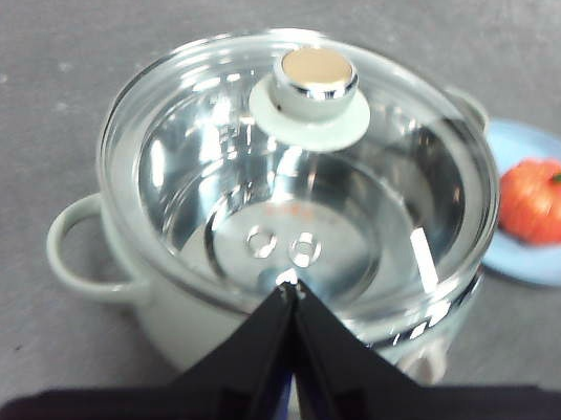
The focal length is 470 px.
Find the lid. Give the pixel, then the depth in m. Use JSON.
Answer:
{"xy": [310, 106], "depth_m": 0.244}

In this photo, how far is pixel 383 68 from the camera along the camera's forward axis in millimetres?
338

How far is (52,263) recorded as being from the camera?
0.256 m

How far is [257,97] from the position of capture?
27.2 centimetres

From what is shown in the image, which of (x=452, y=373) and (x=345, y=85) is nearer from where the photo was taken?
(x=345, y=85)

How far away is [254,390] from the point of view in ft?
0.258

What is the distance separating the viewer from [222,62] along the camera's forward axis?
0.344 metres

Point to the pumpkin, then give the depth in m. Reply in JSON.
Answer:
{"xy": [546, 200], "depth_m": 0.387}

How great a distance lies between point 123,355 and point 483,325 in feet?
0.914

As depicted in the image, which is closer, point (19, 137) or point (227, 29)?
point (19, 137)

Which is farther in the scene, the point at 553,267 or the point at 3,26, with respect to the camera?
the point at 3,26

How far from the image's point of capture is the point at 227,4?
0.663 m

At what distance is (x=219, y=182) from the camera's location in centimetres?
33.4

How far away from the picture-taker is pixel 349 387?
0.254 ft

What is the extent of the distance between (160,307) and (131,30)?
459 millimetres

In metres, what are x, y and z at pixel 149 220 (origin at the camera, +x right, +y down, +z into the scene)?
(-0.071, 0.006, 0.262)

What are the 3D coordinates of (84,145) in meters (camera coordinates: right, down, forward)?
(-0.196, -0.065, 0.481)

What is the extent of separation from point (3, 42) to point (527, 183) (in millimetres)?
598

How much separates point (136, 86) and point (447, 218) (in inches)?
8.36
